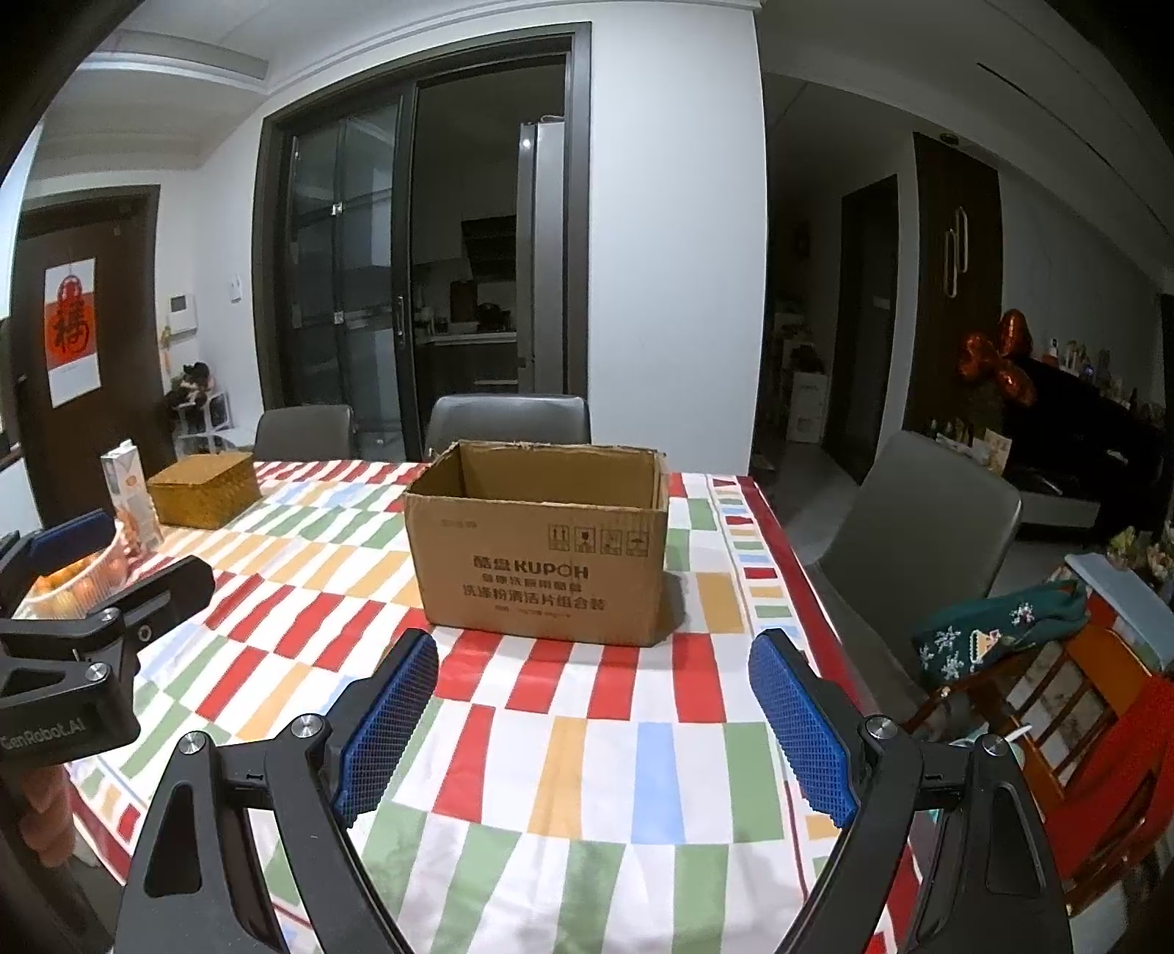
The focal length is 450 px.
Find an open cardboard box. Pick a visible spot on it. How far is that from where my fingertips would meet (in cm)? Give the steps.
Where the fingertips would meet: pixel (597, 630), depth: about 12.9 cm
Open cardboard box: pixel (539, 547), depth: about 37.2 cm
Forward = object depth - fingertip depth = 37.2 - 12.9 = 24.3 cm
Right of the fingertips: about -4.6 cm
Down from the fingertips: about -0.2 cm
Total distance = sqrt(forward^2 + right^2 + down^2) = sqrt(24.3^2 + (-4.6)^2 + (-0.2)^2) = 24.7 cm
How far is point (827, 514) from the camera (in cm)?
224.9
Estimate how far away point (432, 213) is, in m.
3.029
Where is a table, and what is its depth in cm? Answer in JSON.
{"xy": [608, 764], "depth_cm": 29.8}
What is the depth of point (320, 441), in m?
0.926
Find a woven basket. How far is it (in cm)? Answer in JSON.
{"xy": [205, 487], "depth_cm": 56.8}
